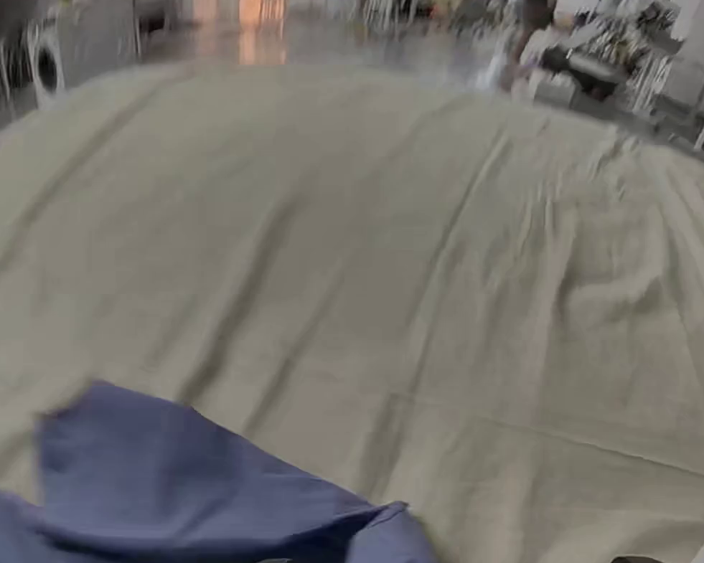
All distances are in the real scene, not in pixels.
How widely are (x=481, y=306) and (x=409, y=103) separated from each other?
16.98 inches

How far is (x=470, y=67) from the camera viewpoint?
123.48 inches

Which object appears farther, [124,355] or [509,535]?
[124,355]

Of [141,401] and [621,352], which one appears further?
[621,352]

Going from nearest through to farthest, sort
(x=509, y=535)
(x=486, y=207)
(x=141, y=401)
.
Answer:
1. (x=509, y=535)
2. (x=141, y=401)
3. (x=486, y=207)

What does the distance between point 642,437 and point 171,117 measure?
0.666m

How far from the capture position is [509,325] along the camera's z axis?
257mm

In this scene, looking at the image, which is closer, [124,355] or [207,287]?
[124,355]

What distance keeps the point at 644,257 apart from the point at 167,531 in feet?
1.430

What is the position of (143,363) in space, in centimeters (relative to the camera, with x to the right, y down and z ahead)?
(-13.2, 4.3, 23.5)

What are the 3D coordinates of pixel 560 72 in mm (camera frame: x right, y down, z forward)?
(1565, -1872, 2901)

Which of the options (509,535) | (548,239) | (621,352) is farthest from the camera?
(548,239)

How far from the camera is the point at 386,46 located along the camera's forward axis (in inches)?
138.06

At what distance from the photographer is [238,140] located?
1.543 feet

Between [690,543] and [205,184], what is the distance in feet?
1.573

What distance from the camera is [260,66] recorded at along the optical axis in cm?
76.8

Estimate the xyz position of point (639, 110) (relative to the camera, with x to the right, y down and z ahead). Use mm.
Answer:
(2410, -1748, 2934)

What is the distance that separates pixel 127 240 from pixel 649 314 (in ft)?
1.447

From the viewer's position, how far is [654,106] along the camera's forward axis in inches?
129.08

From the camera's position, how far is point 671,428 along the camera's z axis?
191 mm

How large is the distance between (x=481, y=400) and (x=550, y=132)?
0.522 m

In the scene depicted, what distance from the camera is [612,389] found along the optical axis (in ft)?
0.707

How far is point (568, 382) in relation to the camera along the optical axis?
0.221 m
